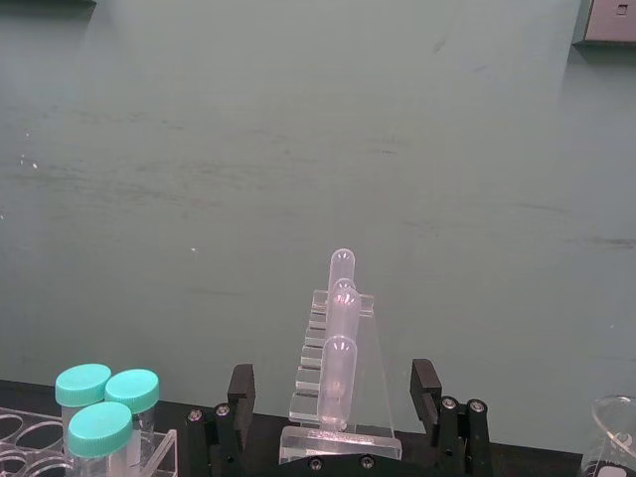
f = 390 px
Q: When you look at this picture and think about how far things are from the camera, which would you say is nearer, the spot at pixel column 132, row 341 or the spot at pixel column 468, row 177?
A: the spot at pixel column 468, row 177
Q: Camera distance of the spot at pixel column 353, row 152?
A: ~68.5 cm
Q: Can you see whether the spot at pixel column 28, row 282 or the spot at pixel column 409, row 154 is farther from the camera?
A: the spot at pixel column 28, row 282
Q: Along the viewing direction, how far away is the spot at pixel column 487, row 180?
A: ~66.6 cm
